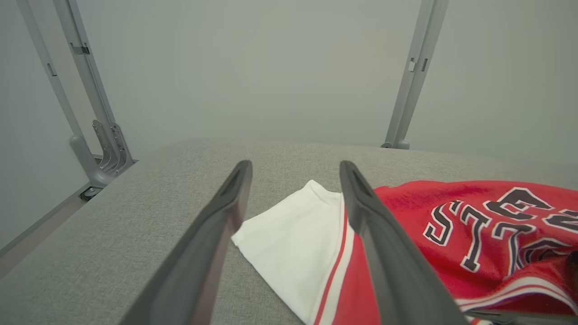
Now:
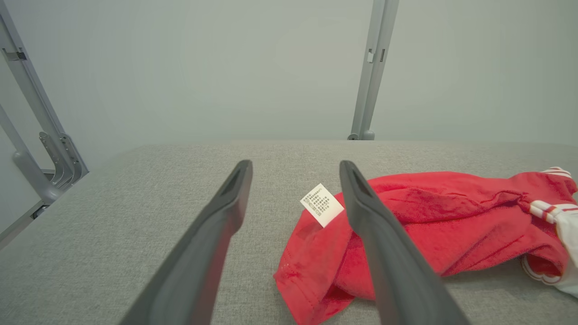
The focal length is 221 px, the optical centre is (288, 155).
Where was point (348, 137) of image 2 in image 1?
[382, 145]
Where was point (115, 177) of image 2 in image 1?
[168, 165]
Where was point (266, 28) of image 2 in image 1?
[309, 34]
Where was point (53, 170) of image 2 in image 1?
[101, 156]
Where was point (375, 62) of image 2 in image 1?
[416, 71]
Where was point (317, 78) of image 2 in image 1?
[355, 84]
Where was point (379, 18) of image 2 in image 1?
[425, 27]
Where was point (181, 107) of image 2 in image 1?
[222, 106]
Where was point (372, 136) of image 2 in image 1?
[407, 146]
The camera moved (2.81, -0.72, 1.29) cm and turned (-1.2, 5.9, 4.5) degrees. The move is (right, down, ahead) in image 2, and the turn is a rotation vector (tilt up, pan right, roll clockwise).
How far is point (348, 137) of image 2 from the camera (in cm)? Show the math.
Match in image 1: (382, 145)
Lens distortion: small
With the camera's turn undone = (382, 145) rotated by (1.2, -5.9, -4.5) degrees = (355, 135)
Disparity in x = 355 - 348 = 7 px, too small to triangulate
Depth ≈ 74.8 cm
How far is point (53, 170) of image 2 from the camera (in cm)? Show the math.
Match in image 1: (101, 156)
Lens distortion: too large to triangulate
Depth ≈ 77.7 cm
